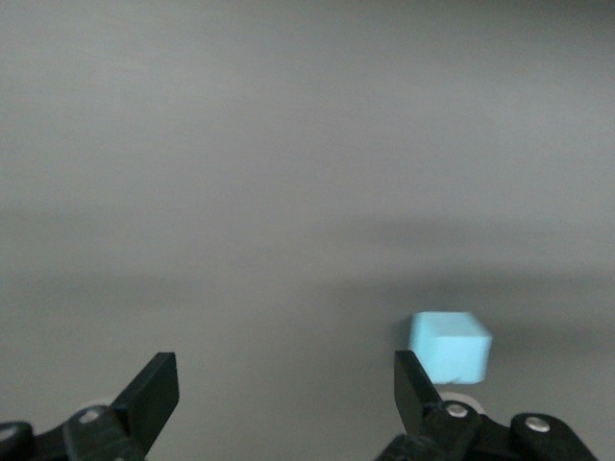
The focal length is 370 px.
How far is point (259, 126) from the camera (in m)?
0.394
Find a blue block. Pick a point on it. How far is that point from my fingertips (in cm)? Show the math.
Where the fingertips would meet: at (287, 375), depth ~ 16.4 cm
Blue block: at (449, 341), depth ~ 40.4 cm
Ahead = object depth - fingertip depth = 40.4 - 16.4 = 24.0 cm
Right of the fingertips ~ 16.2 cm
Down from the fingertips ~ 5.4 cm
Straight-line distance = sqrt(ahead**2 + right**2 + down**2) = sqrt(24.0**2 + 16.2**2 + 5.4**2) = 29.5 cm
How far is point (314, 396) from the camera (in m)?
0.478
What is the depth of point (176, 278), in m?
0.431
